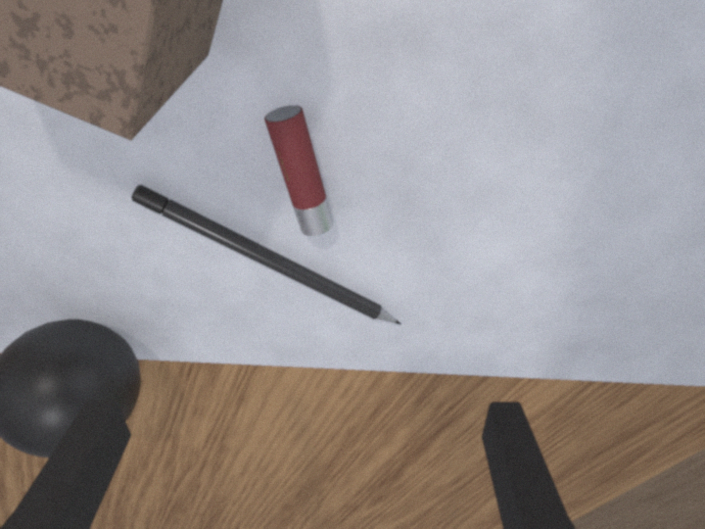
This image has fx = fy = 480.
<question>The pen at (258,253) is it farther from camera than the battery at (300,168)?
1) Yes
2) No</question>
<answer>1</answer>
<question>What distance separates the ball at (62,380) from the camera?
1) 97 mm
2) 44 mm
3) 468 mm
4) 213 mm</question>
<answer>4</answer>
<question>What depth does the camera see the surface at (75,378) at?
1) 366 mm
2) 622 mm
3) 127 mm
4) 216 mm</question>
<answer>4</answer>
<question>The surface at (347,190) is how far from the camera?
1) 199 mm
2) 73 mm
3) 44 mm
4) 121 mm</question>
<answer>1</answer>
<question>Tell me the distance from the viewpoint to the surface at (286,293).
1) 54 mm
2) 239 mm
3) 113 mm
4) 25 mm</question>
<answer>2</answer>
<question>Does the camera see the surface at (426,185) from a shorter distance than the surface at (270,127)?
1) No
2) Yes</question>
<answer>1</answer>
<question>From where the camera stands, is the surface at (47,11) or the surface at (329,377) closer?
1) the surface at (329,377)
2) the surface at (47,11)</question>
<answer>2</answer>
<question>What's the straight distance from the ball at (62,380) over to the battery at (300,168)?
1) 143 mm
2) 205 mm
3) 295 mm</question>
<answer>1</answer>
